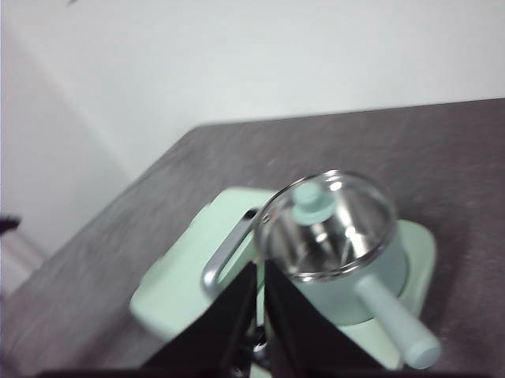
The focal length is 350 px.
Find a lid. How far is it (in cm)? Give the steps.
Pixel: (339, 234)
Edge pixels: (256, 248), (393, 203)
Apparent size = sqrt((393 - 256)^2 + (248 - 203)^2) = 144 px
Real size: about 15.2 cm
Depth = focal length * real size / apparent size = 350 * 15.2 / 144 = 36.9 cm
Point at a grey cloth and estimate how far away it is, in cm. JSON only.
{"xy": [437, 155], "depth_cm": 60.8}
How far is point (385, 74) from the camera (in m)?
0.745
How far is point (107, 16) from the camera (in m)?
1.033
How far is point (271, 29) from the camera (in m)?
0.809
